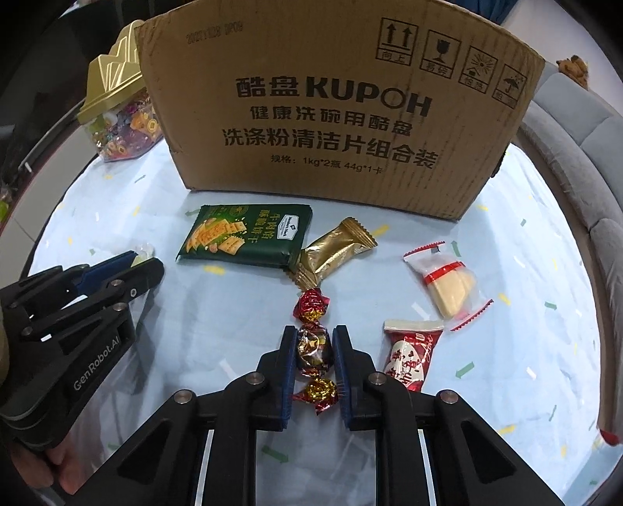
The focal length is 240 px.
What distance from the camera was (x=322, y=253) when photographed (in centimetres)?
14.3

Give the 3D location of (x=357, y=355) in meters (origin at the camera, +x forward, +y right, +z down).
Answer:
(0.095, 0.018, 0.037)

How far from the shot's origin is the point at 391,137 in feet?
0.383

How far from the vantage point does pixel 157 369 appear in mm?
113

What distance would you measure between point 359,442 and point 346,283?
0.304 ft

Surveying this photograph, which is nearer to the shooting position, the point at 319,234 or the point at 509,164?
the point at 319,234

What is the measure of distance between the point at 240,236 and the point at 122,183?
198 mm

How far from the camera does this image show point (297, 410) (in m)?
0.108

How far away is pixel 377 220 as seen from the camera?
6.59 inches

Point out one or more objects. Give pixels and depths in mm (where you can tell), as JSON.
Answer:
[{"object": "white-and-red wrapped wedge", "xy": [448, 283], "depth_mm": 134}, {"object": "red-and-gold foil-wrapped chocolate", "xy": [312, 350], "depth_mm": 110}, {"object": "grey sofa", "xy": [576, 128]}, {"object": "gold sachet", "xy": [334, 248], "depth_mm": 144}, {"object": "cardboard box", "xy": [342, 108], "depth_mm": 106}, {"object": "red-and-white sweet packet", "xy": [408, 354], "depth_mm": 107}]

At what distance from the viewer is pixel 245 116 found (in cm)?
11.5

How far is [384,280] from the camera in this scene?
145 millimetres

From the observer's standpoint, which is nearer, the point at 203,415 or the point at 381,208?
the point at 203,415

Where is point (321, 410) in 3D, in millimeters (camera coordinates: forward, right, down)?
(105, 3, 71)

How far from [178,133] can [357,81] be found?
0.118m

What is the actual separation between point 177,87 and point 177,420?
16.2 centimetres

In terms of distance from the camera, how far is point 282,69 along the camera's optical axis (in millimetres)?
87
